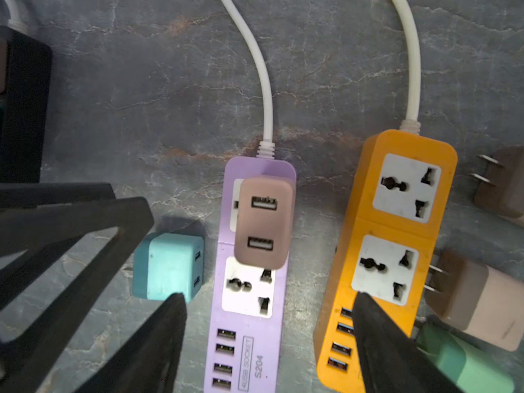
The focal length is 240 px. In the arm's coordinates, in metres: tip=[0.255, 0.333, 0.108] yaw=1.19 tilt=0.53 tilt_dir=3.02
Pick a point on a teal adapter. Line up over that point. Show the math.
Teal adapter: pixel (169, 266)
Going straight down, the gripper lands at: (284, 242)
Offset right in the image ≈ -0.081 m
Offset up in the image ≈ -0.012 m
Image right, in the arm's axes = (cos(yaw), sin(yaw)) = (cos(1.19), sin(1.19)) = (0.372, 0.928)
Image up, in the arm's axes = (-sin(yaw), cos(yaw)) = (-0.928, 0.372)
Move = offset right · image right + offset up · image up = -0.081 · (0.372, 0.928) + (-0.012) · (-0.928, 0.372) = (-0.019, -0.080) m
Goal = tip + move = (0.255, 0.333) + (-0.019, -0.080) = (0.236, 0.253) m
Length of the move = √((-0.019)² + (-0.080)²) = 0.082 m
Lined up to begin with (within 0.02 m)? 0.082 ≥ 0.02, so no
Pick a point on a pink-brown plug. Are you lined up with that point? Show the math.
Pink-brown plug: pixel (263, 222)
Going straight down, the gripper lands at: (284, 242)
Offset right in the image ≈ -0.004 m
Offset up in the image ≈ 0.027 m
Image right, in the arm's axes = (cos(yaw), sin(yaw)) = (cos(1.19), sin(1.19)) = (0.372, 0.928)
Image up, in the arm's axes = (-sin(yaw), cos(yaw)) = (-0.928, 0.372)
Move = offset right · image right + offset up · image up = -0.004 · (0.372, 0.928) + 0.027 · (-0.928, 0.372) = (-0.027, 0.006) m
Goal = tip + move = (0.255, 0.333) + (-0.027, 0.006) = (0.228, 0.339) m
Length of the move = √((-0.027)² + 0.006²) = 0.028 m
Lined up (within 0.02 m)? 0.028 ≥ 0.02, so no
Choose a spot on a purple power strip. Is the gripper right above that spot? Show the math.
Purple power strip: pixel (270, 334)
Going straight down, the gripper lands at: (284, 242)
Offset right in the image ≈ -0.007 m
Offset up in the image ≈ -0.049 m
Image right, in the arm's axes = (cos(yaw), sin(yaw)) = (cos(1.19), sin(1.19)) = (0.372, 0.928)
Image up, in the arm's axes = (-sin(yaw), cos(yaw)) = (-0.928, 0.372)
Move = offset right · image right + offset up · image up = -0.007 · (0.372, 0.928) + (-0.049) · (-0.928, 0.372) = (0.043, -0.025) m
Goal = tip + move = (0.255, 0.333) + (0.043, -0.025) = (0.298, 0.308) m
Length of the move = √(0.043² + (-0.025)²) = 0.050 m
Lined up (within 0.02 m)? 0.050 ≥ 0.02, so no
